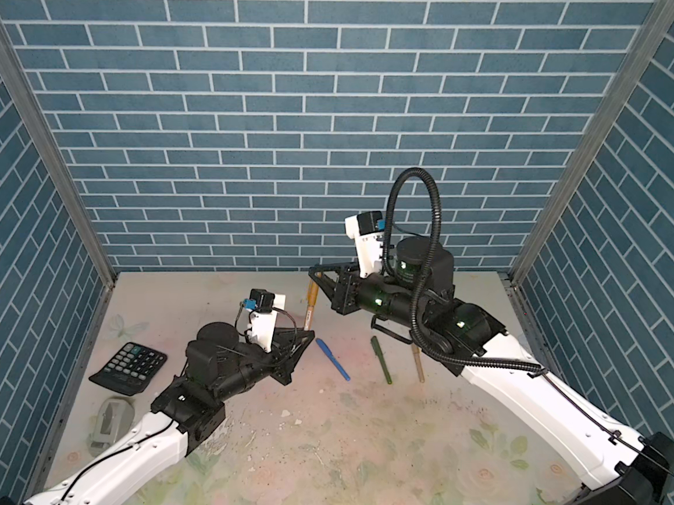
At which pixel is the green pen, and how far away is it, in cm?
(386, 369), 103.5 cm
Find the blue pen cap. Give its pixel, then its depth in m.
(323, 346), 1.078 m
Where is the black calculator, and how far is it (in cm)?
(130, 371), 100.6 cm
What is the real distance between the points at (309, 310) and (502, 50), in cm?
64.1
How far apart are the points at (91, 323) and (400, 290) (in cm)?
95.1
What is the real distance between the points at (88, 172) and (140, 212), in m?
0.15
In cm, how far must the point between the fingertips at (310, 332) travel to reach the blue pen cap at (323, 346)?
35.1
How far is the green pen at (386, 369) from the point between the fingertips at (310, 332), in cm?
37.1
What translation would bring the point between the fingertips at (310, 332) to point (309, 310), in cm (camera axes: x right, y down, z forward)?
-0.4, -3.8, -2.4
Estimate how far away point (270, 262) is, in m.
1.24
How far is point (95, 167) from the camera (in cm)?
100.5
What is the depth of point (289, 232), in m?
1.15
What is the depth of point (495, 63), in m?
0.84
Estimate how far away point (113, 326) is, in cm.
112.4
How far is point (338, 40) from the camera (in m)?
0.80
